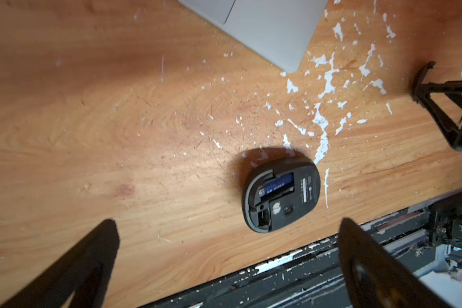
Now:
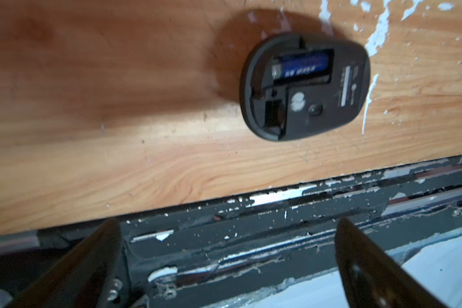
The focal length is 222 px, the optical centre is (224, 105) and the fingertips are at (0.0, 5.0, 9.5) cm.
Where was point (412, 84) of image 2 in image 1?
[354, 169]
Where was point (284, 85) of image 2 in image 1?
[267, 200]
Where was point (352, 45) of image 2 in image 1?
[305, 164]
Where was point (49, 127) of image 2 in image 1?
[128, 243]
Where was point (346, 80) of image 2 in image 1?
[304, 186]
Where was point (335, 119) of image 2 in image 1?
[302, 210]
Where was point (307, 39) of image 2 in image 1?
[276, 172]
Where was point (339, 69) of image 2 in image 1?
[298, 181]
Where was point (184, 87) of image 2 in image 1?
[207, 202]
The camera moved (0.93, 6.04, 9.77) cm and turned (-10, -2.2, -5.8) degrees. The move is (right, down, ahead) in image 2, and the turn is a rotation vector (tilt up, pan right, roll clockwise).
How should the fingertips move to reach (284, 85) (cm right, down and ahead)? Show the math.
Same point in image 1: (267, 200)
Lens distortion: small, but non-square pixels can throw off triangulation
Depth ≈ 12.3 cm
Right of the camera = (x − centre x) × depth ÷ focal length = (284 − 224) × 12.3 ÷ 222 = 3.3 cm
Down from the camera = (y − centre y) × depth ÷ focal length = (85 − 105) × 12.3 ÷ 222 = -1.1 cm
Offset = (right, down, depth) − fingertips = (3.3, -1.1, 12.3) − (0.0, 5.0, 9.5) = (3.3, -6.1, 2.8) cm
Between the fingers? no
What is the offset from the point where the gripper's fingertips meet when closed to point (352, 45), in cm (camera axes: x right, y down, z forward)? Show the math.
Same point in image 1: (305, 164)
Lens distortion: small, but non-square pixels can throw off triangulation
Depth ≈ 13.5 cm
Right of the camera ≈ 7.8 cm
Down from the camera ≈ -3.4 cm
Offset = (right, down, depth) − fingertips = (7.8, -3.4, 13.5) − (0.0, 5.0, 9.5) = (7.8, -8.4, 4.0) cm
Between the fingers? no
